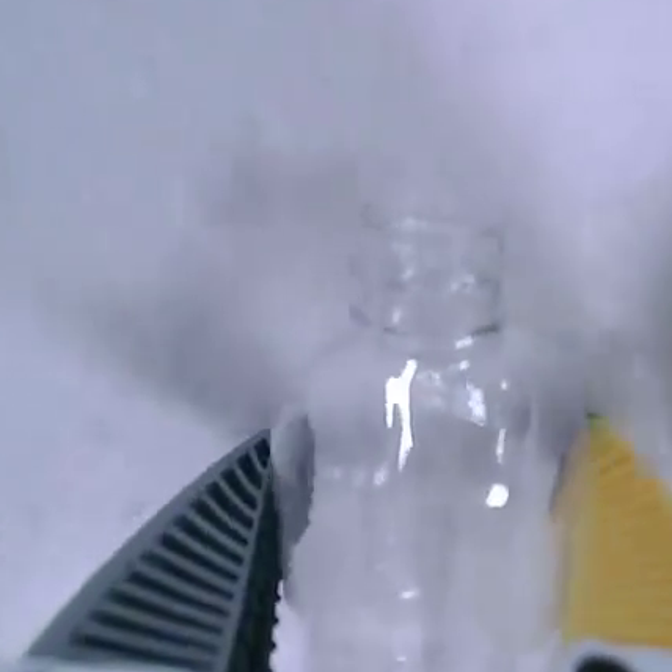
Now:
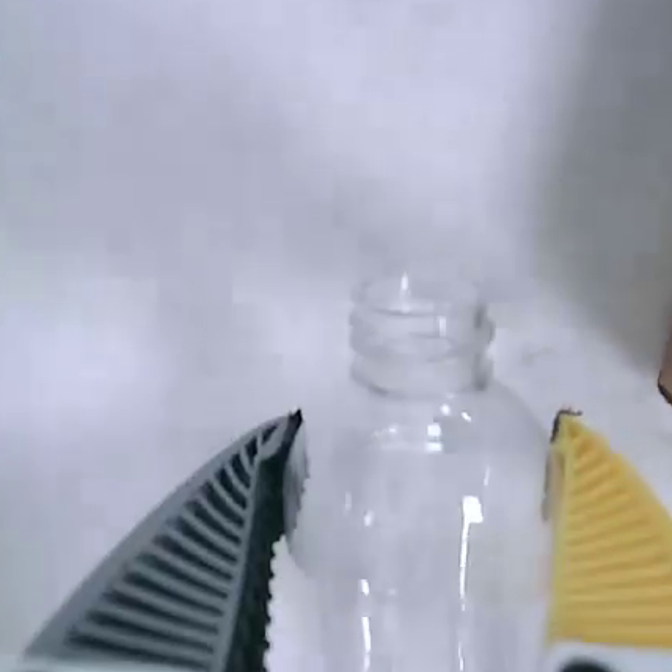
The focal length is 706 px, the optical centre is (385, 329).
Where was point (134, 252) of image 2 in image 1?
[179, 3]
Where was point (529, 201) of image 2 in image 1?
out of view
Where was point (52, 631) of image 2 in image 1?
on the gripper
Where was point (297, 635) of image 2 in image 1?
hidden
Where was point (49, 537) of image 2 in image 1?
out of view
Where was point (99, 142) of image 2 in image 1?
out of view
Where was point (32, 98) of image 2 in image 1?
out of view
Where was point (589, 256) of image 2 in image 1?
out of view
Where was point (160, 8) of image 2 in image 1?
out of view
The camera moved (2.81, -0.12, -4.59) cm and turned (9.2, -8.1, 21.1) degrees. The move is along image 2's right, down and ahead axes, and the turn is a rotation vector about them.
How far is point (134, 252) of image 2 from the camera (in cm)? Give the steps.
Match in image 1: (179, 3)
Lens distortion: small
Corrected for the turn = (179, 3) rotated by (-9.2, 8.1, -21.1) degrees = (215, 208)
Disparity in x = 215 − 134 = 81 px
Pixels from centre = 215 − 385 = -170 px
Depth = (focal length × move right − pixels from centre × move ahead) / disparity = (706 × 2.81 − (-170) × (-4.59)) / 81 = (1983.86 − 780.3) / 81 = 1203.56 / 81 = 14.9 cm
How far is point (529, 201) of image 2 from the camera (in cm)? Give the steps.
Match in image 1: out of view, so can't triangulate
Depth by eye ≈ 14.7 cm
